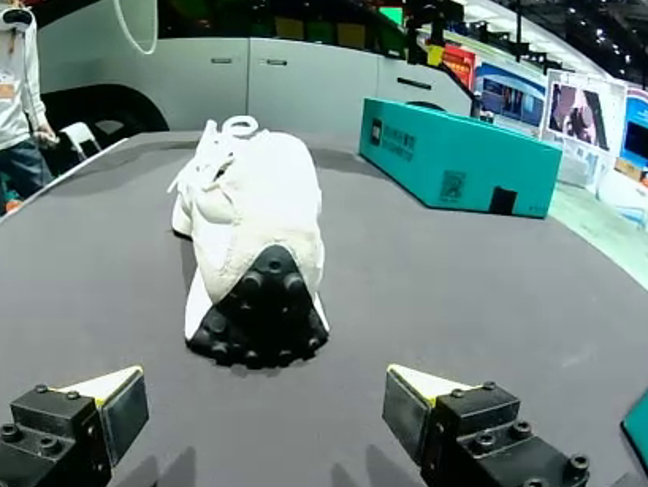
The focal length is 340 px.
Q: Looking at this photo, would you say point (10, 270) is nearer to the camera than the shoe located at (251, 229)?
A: no
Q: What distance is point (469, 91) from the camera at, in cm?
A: Roughly 276.3 cm.
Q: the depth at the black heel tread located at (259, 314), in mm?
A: That's 167 mm.
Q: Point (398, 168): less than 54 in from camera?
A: yes
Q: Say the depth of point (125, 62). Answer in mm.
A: Roughly 2049 mm.
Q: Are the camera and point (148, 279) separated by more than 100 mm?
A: yes
